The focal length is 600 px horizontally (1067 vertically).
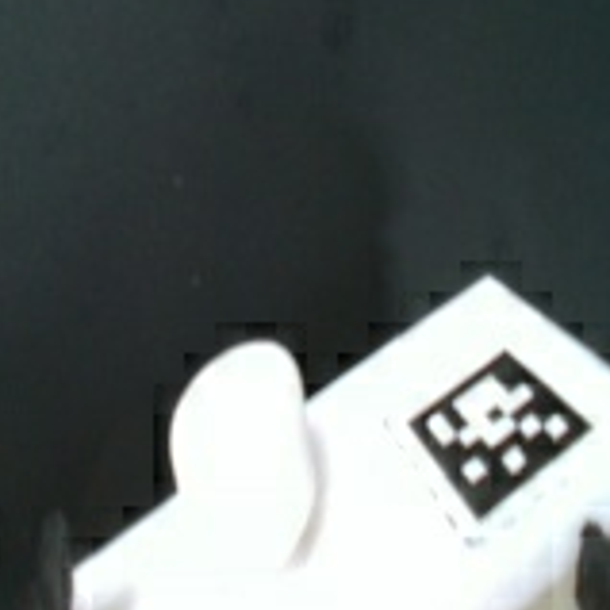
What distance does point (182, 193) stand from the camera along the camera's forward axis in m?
0.123

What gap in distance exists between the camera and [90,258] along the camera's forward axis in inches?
4.67

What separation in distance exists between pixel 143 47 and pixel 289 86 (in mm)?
30

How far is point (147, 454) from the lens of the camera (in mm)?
126

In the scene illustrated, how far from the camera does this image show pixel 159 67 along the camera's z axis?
119 millimetres

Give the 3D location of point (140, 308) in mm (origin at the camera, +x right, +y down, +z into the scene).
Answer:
(-34, 0, 123)

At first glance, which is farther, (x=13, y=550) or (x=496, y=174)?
(x=496, y=174)

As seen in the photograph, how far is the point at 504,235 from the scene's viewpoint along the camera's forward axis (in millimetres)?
147

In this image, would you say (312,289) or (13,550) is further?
(312,289)

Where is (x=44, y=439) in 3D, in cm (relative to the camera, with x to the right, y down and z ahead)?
(-5.2, 1.5, 11.9)

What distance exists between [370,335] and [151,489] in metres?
0.052

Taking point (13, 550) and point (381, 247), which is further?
point (381, 247)

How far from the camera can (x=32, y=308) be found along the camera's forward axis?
0.116 meters

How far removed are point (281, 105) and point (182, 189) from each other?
0.023m

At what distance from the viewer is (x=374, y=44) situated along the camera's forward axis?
132mm

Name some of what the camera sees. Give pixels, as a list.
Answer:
- small tray [366, 523]

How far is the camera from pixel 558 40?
14.6cm

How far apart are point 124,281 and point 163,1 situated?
32mm
